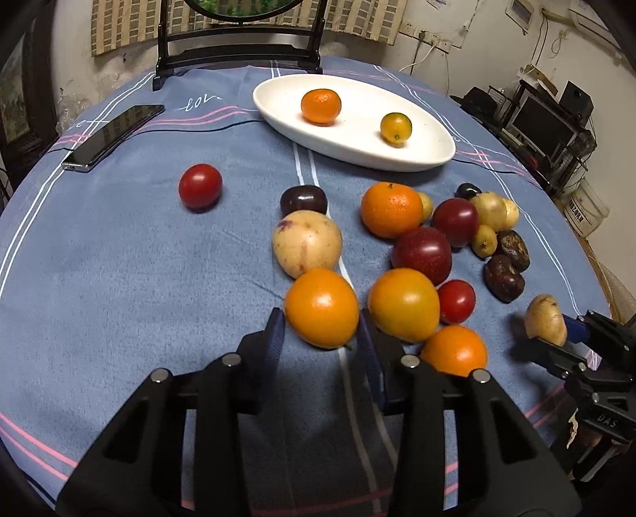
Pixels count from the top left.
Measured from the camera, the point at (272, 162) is 21 cm away.
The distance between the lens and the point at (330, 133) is 25 cm.
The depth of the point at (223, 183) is 18 cm.
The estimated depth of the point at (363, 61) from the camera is 94 cm.
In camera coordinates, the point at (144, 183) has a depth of 17 cm.
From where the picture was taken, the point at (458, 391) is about 6 cm away.
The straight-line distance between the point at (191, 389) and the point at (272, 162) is 19 cm.
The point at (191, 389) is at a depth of 6 cm.
